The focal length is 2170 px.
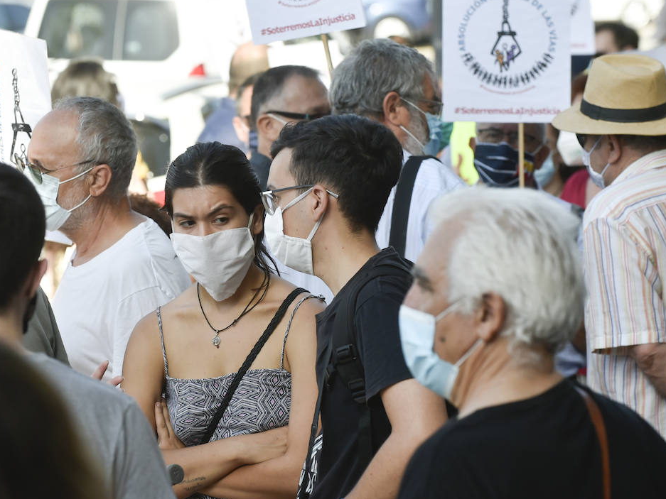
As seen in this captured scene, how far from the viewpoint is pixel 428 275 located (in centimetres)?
440

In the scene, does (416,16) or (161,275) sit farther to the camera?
(416,16)

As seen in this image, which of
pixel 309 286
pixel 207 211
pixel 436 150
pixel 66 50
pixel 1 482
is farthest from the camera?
pixel 66 50

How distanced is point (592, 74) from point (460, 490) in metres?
4.54

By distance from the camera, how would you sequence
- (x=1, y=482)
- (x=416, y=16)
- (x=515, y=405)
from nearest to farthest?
(x=1, y=482) < (x=515, y=405) < (x=416, y=16)

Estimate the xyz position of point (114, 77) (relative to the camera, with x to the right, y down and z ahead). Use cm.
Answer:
(-148, -117, 1468)

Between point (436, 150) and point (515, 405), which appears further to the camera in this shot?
point (436, 150)

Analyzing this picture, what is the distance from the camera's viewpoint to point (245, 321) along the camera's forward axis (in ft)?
22.3

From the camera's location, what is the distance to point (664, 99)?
7892 mm

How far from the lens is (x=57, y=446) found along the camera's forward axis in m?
3.27

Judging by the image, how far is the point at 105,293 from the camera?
306 inches

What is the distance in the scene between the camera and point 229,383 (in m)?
6.59

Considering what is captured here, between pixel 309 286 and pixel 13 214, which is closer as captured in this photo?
pixel 13 214

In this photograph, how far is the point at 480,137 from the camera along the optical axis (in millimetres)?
12153

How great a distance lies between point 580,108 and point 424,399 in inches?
125

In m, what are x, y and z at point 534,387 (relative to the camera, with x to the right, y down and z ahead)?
(0.38, 0.26, 4.16)

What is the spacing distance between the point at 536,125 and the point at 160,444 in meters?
6.01

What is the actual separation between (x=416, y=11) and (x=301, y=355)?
38.5 m

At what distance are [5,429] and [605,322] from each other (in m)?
4.51

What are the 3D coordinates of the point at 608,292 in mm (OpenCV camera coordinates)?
(936, 148, 7425)

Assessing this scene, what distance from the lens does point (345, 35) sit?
36535 millimetres

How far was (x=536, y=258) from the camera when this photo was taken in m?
4.13

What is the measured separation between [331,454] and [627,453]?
182 centimetres
